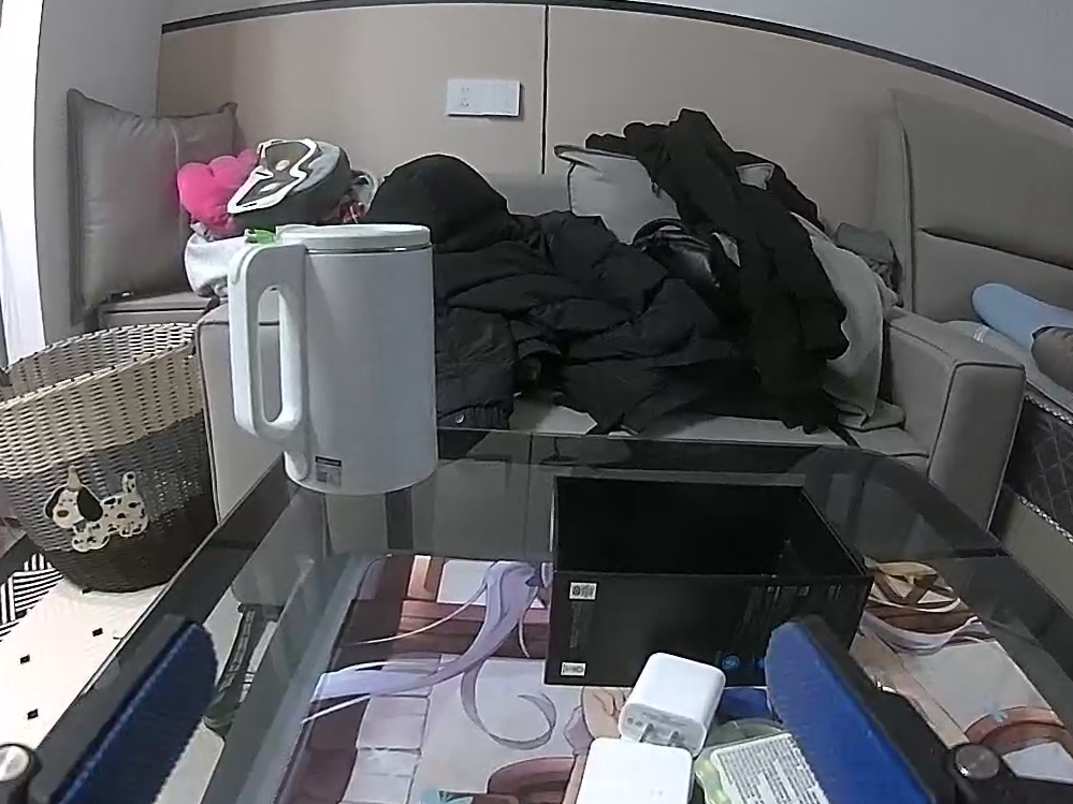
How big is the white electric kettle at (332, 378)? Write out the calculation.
Physical span ≈ 21.8 cm
Edges: (329, 226), (335, 492)
Span in the image = sqrt((335 - 329)^2 + (492 - 226)^2) = 266 px
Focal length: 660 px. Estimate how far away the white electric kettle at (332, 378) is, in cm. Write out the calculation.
Depth = focal length * physical span / span in the image = 660 * 21.8 / 266 = 54.1 cm
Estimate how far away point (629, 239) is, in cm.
114.3
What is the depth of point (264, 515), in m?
0.505
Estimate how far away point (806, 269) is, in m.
0.926
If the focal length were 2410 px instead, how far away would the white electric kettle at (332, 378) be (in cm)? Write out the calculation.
Depth = focal length * physical span / span in the image = 2410 * 21.8 / 266 = 197.5 cm
